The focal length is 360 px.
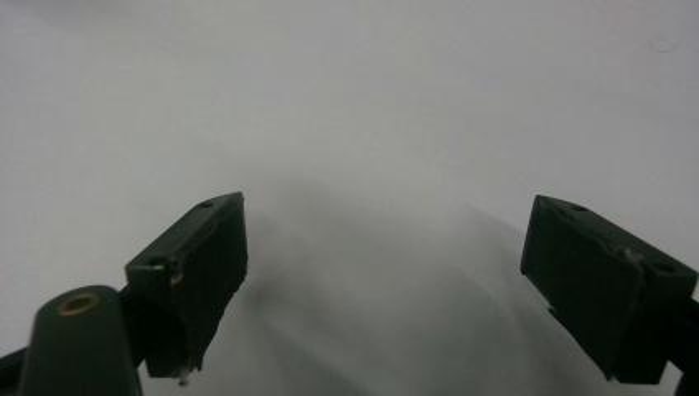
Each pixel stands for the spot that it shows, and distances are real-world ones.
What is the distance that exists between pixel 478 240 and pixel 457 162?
3.5 centimetres

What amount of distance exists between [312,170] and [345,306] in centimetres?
5.6

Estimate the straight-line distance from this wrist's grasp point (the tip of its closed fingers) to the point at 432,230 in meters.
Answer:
0.034

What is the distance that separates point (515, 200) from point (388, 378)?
8.4 centimetres

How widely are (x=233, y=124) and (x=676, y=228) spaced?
185 mm

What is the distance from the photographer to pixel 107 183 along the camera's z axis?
0.140m

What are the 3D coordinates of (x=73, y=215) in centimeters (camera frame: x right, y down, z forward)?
(-10.4, 0.7, 13.4)

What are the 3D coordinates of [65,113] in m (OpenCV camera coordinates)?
(-0.124, -0.037, 0.155)

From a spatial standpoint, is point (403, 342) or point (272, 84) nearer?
point (403, 342)

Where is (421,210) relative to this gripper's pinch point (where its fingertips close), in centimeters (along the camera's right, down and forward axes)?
(1.9, -0.2, 2.8)

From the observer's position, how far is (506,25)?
19.3cm

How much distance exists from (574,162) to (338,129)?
0.103m

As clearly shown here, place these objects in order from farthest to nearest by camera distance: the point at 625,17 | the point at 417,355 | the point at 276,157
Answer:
1. the point at 625,17
2. the point at 276,157
3. the point at 417,355

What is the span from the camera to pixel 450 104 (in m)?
0.167

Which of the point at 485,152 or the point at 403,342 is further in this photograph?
the point at 485,152

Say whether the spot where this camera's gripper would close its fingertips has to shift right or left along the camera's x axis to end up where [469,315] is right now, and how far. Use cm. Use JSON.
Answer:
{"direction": "right", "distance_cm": 3.2}

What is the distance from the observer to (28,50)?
0.172m

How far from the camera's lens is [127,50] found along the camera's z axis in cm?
17.5

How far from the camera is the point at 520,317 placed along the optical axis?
12.1 centimetres

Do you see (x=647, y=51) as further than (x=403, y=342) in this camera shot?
Yes

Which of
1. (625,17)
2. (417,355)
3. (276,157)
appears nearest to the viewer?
(417,355)

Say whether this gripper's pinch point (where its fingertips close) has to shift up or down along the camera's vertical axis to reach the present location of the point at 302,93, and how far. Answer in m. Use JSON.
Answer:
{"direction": "up", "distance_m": 0.055}

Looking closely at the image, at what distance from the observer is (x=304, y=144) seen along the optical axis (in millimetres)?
153

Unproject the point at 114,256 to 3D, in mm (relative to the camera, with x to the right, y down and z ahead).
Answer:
(-84, 21, 127)

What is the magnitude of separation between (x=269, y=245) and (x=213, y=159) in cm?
4.5

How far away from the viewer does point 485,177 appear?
0.487 feet

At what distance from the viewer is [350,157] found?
0.495 feet
